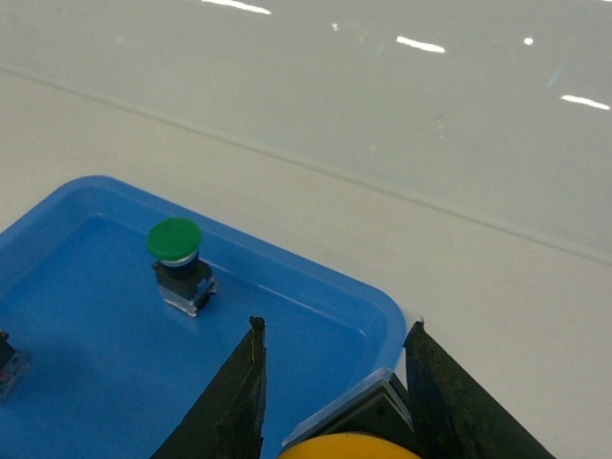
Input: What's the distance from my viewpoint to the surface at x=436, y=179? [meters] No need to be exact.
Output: approximately 0.46 m
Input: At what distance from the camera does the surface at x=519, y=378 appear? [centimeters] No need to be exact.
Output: approximately 34 cm
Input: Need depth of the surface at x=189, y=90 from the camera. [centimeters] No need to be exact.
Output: approximately 52 cm
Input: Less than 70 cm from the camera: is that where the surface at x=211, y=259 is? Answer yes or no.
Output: yes
